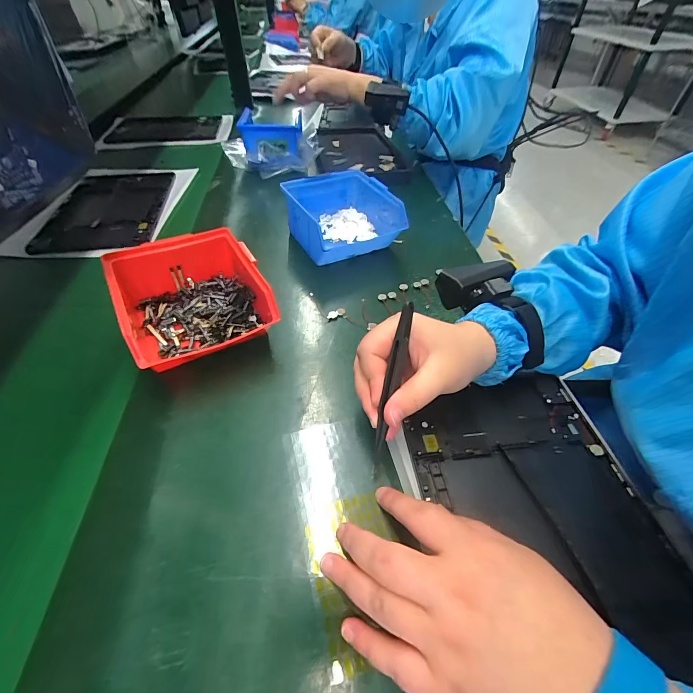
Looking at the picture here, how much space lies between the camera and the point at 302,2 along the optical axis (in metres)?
1.676

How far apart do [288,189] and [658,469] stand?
0.456m

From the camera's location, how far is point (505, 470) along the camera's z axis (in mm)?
255

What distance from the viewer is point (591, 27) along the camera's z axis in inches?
72.79

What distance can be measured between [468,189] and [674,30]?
6.065ft

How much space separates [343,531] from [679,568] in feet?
0.705

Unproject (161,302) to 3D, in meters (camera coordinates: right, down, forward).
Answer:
(-0.198, -0.047, 0.357)

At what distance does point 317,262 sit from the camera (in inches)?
16.90

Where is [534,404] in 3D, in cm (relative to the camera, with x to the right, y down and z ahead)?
(16.4, 5.1, 29.4)

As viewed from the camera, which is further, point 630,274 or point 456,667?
point 630,274

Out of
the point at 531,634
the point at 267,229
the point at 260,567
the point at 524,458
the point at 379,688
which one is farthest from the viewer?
the point at 267,229

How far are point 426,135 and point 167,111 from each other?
0.807 meters

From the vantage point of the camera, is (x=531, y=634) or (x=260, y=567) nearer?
(x=531, y=634)

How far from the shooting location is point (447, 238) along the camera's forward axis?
0.482m

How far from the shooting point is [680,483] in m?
0.206

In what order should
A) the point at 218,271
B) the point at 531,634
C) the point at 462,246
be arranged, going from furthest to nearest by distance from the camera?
the point at 462,246 > the point at 218,271 > the point at 531,634

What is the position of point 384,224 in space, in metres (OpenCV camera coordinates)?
(0.051, -0.164, 0.453)

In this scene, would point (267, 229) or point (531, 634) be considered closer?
point (531, 634)

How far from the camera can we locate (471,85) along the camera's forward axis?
510 mm

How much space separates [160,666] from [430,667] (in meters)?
0.143

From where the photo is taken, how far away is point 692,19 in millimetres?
1555

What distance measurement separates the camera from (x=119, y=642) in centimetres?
18.3

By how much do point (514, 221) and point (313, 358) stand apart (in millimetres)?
2109
